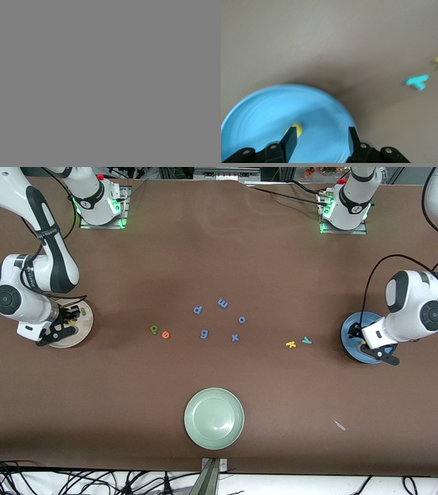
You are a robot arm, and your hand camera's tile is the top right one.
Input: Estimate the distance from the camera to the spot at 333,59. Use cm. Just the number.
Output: 19.6
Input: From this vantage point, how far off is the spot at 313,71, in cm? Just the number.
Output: 19.6
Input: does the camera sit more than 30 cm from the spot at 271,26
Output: Nope.
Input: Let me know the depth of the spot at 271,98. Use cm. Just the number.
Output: 18.7
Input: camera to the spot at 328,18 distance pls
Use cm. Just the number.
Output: 18.4
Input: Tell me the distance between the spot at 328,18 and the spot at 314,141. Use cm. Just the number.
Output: 18.6
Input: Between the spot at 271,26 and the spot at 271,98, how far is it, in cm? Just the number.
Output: 10.0
